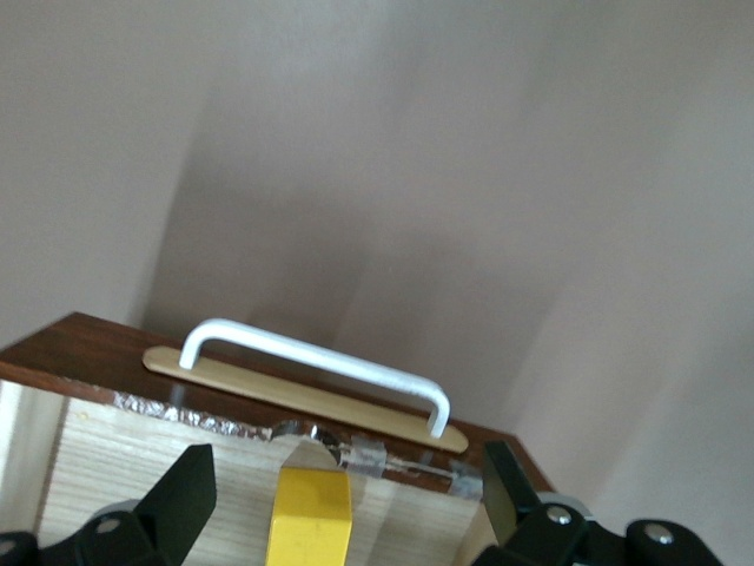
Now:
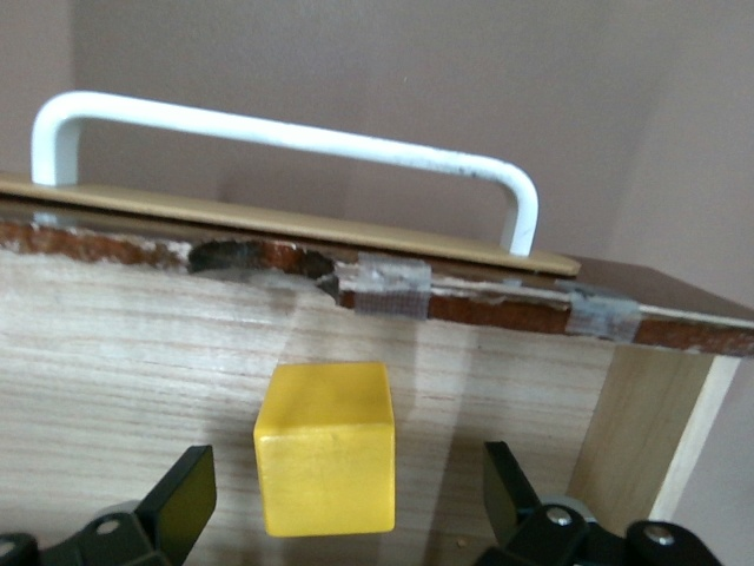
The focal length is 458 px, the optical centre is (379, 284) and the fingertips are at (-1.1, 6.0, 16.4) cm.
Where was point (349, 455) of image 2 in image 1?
[323, 537]
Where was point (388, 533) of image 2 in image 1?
out of view
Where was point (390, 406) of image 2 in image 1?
[350, 504]
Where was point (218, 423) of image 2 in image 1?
[234, 497]
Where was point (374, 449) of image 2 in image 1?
[338, 535]
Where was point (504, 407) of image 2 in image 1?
[417, 509]
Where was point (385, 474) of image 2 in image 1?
[342, 550]
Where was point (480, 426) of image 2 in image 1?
[400, 519]
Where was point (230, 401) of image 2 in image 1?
[246, 485]
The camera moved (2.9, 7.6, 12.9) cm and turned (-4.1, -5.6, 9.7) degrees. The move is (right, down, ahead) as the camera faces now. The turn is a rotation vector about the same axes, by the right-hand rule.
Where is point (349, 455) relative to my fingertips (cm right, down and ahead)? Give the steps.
Same point in image 1: (323, 537)
Lens distortion: small
Without the rotation = (323, 537) rotated by (4.1, 5.6, -9.7) degrees = (408, 497)
Shift in x = 408 - 349 = 59 px
Pixels from centre = 408 - 379 = 29 px
Depth = (focal length * move right - pixels from centre * move ahead) / shift = (458 * 2.9 - 29 * 12.9) / 59 = (1328.2 - 374.1) / 59 = 954.1 / 59 = 16.2 cm
Right of the camera = (x - centre x) * depth / focal length = (349 - 379) * 16.2 / 458 = -1.1 cm
Down from the camera = (y - centre y) * depth / focal length = (455 - 284) * 16.2 / 458 = 6.0 cm
From the fingertips = (right, down, depth) - fingertips = (-1.1, 6.0, 16.2) - (-1.1, 6.0, 16.4) = (0.0, 0.0, -0.2) cm
Would closing now pinch that exact spot? yes
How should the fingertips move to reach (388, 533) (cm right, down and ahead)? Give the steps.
Same point in image 1: out of view, so can't triangulate
Estimated depth ≈ 23.4 cm
Right of the camera = (x - centre x) * depth / focal length = (388 - 379) * 23.4 / 458 = 0.5 cm
Down from the camera = (y - centre y) * depth / focal length = (533 - 284) * 23.4 / 458 = 12.7 cm
From the fingertips = (right, down, depth) - fingertips = (0.5, 12.7, 23.4) - (-1.1, 6.0, 16.4) = (1.6, 6.7, 7.0) cm
Would closing now pinch that exact spot? no
